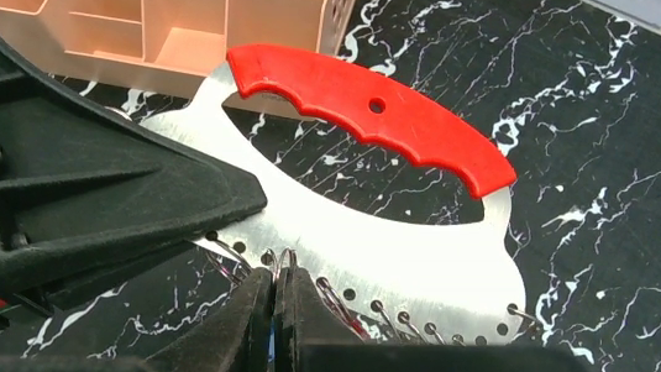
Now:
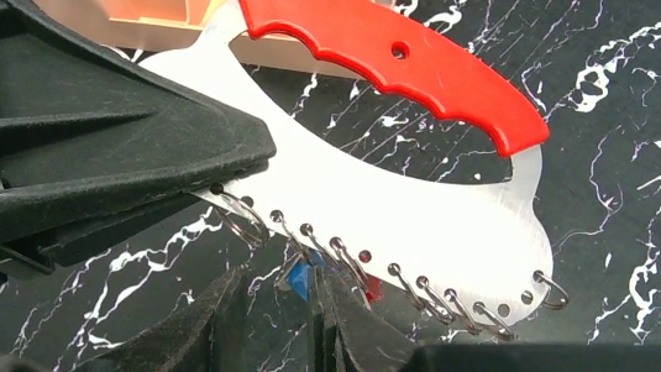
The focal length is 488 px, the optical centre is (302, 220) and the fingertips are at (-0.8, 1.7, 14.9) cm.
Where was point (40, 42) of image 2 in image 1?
[50, 105]
